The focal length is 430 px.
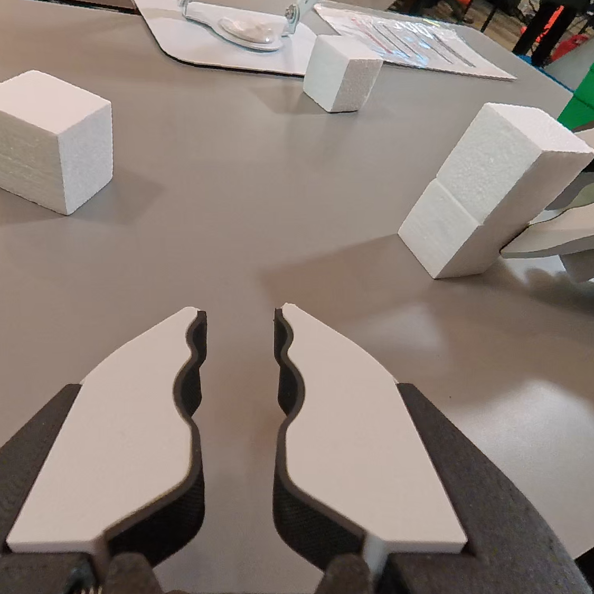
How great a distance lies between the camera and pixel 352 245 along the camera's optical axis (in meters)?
0.31

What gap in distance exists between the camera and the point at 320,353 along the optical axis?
10.4 cm

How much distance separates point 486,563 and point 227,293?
19.3 cm

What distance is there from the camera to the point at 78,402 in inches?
3.20

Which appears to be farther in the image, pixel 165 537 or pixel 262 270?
pixel 262 270

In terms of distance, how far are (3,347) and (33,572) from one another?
15.2 cm

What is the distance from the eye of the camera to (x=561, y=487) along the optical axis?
22.3 cm

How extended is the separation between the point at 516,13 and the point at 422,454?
264.19 inches

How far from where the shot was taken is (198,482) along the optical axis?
2.71 inches

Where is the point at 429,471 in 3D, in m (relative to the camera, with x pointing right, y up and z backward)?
(0.022, -0.031, -0.075)

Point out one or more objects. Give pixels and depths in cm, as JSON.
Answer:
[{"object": "white base plate", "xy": [177, 41], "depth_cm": 44.4}, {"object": "single cube", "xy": [46, 140], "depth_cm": 20.7}]

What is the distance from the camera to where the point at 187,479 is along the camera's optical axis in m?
0.07

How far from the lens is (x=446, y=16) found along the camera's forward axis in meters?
4.55

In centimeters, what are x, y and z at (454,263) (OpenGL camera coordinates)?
(10.2, 1.9, -30.4)

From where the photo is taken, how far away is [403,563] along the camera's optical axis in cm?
5.9

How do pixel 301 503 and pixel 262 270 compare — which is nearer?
pixel 301 503

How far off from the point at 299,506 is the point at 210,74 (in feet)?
1.45
